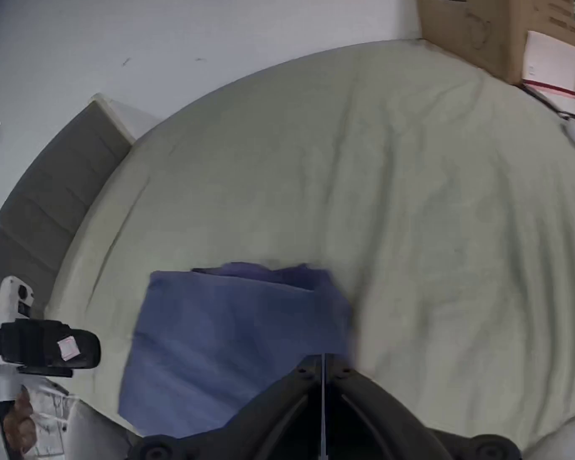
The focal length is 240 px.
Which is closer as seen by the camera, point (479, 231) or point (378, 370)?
point (378, 370)

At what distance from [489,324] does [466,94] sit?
0.43 meters

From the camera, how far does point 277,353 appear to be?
0.17 m

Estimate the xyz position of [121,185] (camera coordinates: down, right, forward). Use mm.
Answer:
(-162, -562, 683)

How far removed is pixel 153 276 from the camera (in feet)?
1.00

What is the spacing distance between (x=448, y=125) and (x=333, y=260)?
0.28 m

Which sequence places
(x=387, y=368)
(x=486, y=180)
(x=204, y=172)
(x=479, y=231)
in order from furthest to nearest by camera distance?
(x=204, y=172)
(x=486, y=180)
(x=479, y=231)
(x=387, y=368)

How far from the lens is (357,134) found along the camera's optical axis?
12.97 inches

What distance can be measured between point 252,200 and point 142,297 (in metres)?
0.21

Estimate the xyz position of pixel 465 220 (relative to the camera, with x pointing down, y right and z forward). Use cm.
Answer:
(-1.5, 17.2, 18.9)

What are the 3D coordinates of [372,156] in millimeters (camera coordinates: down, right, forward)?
(-97, 107, 286)

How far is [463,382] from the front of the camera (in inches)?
4.52

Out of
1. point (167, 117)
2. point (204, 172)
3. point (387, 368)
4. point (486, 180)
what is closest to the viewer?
point (387, 368)

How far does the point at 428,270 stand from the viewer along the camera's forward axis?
0.18 m

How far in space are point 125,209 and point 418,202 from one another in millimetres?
625

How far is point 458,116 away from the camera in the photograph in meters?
0.29

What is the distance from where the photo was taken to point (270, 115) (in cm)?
48.3

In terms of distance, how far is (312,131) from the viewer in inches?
14.80

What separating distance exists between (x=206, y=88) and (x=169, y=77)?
19.9cm

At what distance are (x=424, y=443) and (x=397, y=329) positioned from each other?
13.9 cm

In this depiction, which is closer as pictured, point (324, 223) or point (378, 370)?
point (378, 370)

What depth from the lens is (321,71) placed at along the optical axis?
1.953ft

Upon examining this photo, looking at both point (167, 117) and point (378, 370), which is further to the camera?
point (167, 117)
